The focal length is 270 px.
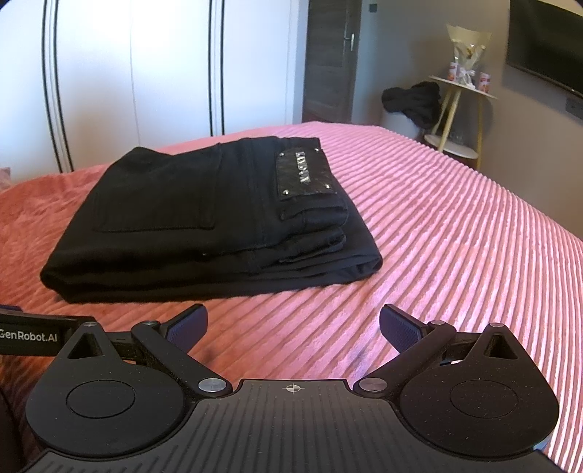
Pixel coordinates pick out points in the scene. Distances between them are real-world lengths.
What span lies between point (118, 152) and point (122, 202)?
1.19 m

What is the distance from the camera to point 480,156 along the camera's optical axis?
59.92 inches

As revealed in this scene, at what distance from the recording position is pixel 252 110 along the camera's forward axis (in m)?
1.37

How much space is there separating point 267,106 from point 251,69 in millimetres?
245

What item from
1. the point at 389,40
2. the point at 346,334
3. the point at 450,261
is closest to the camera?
the point at 346,334

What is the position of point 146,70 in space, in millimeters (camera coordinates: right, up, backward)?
(-718, 843, -956)

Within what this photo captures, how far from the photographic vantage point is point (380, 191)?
0.38 m

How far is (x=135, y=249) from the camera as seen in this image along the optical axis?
20.7 centimetres

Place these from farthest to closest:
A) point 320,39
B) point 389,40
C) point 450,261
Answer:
1. point 320,39
2. point 389,40
3. point 450,261

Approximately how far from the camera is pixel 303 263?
0.23 metres

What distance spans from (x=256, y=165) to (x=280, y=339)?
211mm

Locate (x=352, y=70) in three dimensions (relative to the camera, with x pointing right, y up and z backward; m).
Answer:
(0.552, 1.768, -2.288)

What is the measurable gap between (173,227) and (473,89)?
167.2 centimetres

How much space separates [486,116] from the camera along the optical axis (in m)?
1.37

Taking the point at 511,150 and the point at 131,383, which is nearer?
the point at 131,383

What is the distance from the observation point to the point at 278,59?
4.093 feet

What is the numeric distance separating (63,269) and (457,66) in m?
1.85

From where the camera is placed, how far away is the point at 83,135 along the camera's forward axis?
0.96m

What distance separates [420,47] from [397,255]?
222.7cm

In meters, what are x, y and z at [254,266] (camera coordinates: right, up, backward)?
(-0.035, -0.016, -0.225)

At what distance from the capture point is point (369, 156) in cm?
49.7

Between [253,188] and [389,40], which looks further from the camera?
[389,40]

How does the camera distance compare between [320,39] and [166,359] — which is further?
[320,39]
